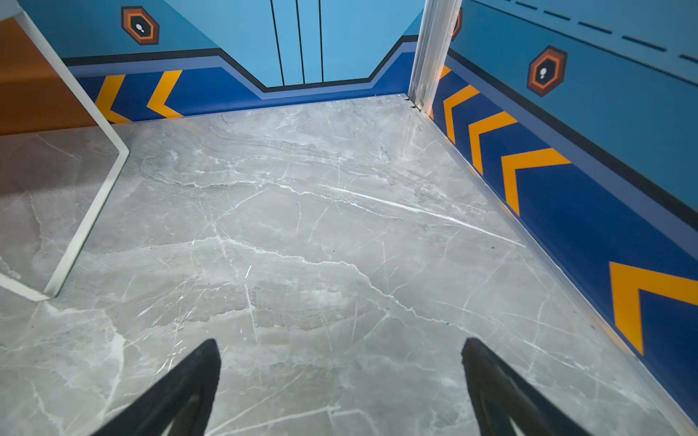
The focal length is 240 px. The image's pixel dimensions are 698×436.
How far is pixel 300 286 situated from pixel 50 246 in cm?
25.7

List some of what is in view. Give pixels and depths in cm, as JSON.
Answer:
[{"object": "white shelf leg", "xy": [86, 219], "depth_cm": 26.4}]

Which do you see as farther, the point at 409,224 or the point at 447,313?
the point at 409,224

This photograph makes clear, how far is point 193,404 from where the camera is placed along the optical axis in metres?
0.080

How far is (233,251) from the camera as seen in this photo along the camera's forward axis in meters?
0.243

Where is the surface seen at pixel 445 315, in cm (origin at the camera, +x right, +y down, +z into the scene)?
(8.9, 8.3, 20.8)

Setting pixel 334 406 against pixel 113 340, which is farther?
pixel 113 340

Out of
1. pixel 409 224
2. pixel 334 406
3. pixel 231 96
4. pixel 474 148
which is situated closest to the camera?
pixel 334 406

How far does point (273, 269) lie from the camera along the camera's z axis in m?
0.232

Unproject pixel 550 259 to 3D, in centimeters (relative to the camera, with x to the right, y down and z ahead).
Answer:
(25.5, 5.6, 29.6)

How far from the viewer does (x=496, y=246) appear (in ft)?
0.825

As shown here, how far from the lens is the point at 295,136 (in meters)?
0.373

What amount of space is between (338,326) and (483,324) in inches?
4.74

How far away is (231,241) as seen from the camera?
0.823 ft

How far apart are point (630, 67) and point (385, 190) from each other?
0.232m

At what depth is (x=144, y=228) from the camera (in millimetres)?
260

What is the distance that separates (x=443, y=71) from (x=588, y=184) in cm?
29.4

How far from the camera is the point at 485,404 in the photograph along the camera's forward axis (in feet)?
0.267
